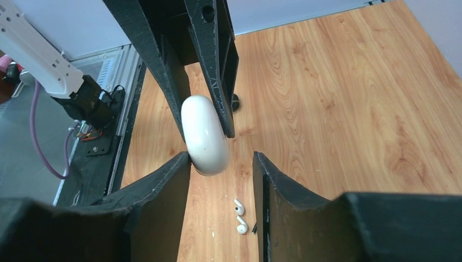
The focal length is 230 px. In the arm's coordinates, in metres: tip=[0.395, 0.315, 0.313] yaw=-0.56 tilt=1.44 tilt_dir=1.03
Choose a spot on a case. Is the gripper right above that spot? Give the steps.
Case: at (204, 134)
Spot straight below the gripper: (219, 158)
Gap right in the image ≈ -0.004 m
Gap up in the image ≈ 0.007 m
Image right, in the arm's axes = (cos(yaw), sin(yaw)) = (cos(-0.56), sin(-0.56)) = (0.847, -0.531)
Image up, in the arm's axes = (-sin(yaw), cos(yaw)) = (0.531, 0.847)
Move = gap right × image right + gap up × image up = -0.004 × (0.847, -0.531) + 0.007 × (0.531, 0.847) = (0.000, 0.008) m
Goal = tip + move = (0.395, 0.315) + (0.000, 0.008) = (0.395, 0.323) m
Distance to move = √(0.000² + 0.008²) = 0.008 m
Lined up (within 0.02 m)? 0.008 < 0.02, so yes
